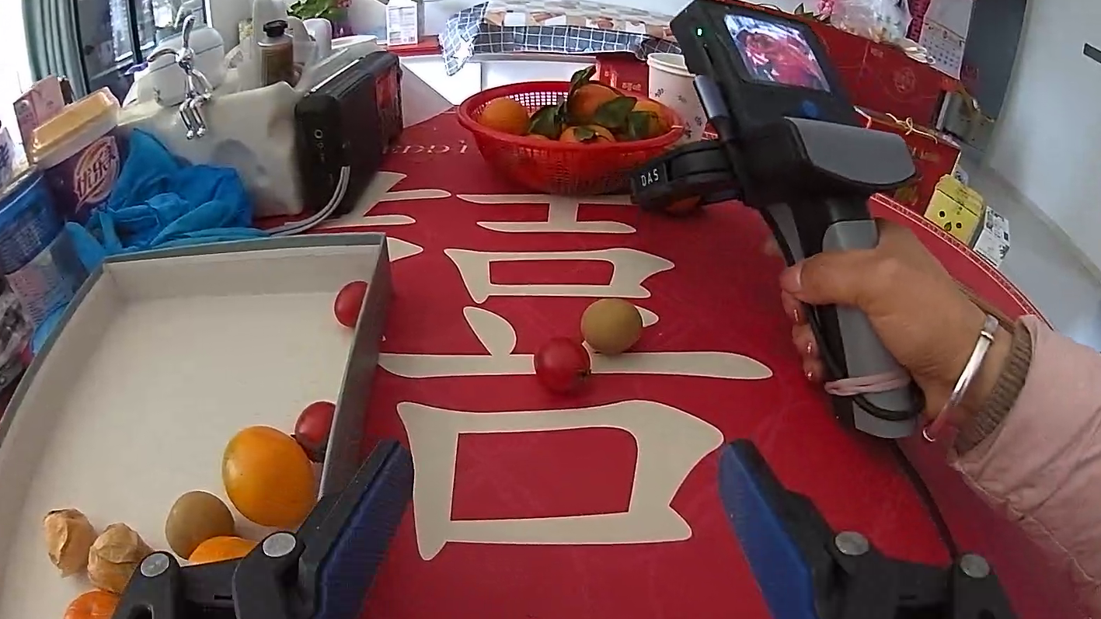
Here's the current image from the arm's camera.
Question: Roughly where is the kiwi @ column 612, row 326 relative to the camera, in centimetres? Use x right, y down, z forward for the axes and give x, y, z.
Answer: (2.2, 0.2, 20.9)

